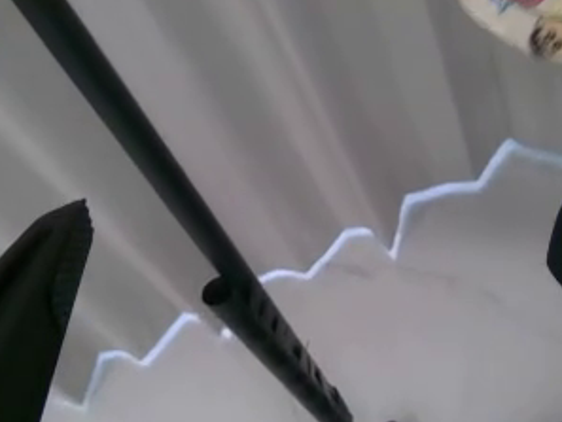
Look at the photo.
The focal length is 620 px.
**Question:** Estimate the true distance between the spot at column 284, row 188 and the spot at column 118, row 279.
A. 0.4 metres B. 0.8 metres
**Answer:** A

**Question:** Give me the depth of the spot at column 419, row 99.
A. 0.4 metres B. 0.7 metres C. 1.2 metres D. 0.2 metres
**Answer:** C

**Question:** What's the range from the camera to the spot at column 118, row 279?
A. 0.6 metres B. 1.2 metres
**Answer:** B

**Question:** What depth would a depth sensor at the camera report for the spot at column 407, row 281?
A. 1.2 metres B. 2.3 metres
**Answer:** A

**Question:** How much distance separates the camera from the spot at column 229, row 156?
A. 0.7 metres B. 1.1 metres
**Answer:** B

**Question:** What's the z-distance of the spot at column 248, row 201 from the camera?
A. 1.2 metres B. 0.8 metres
**Answer:** A

**Question:** depth from camera for the spot at column 284, row 188
A. 2.2 metres B. 1.2 metres C. 7.1 metres D. 4.0 metres
**Answer:** B

**Question:** Find the real distance, not the image one, between the spot at column 229, row 156 and the spot at column 407, row 281.
A. 0.4 metres B. 0.2 metres
**Answer:** A

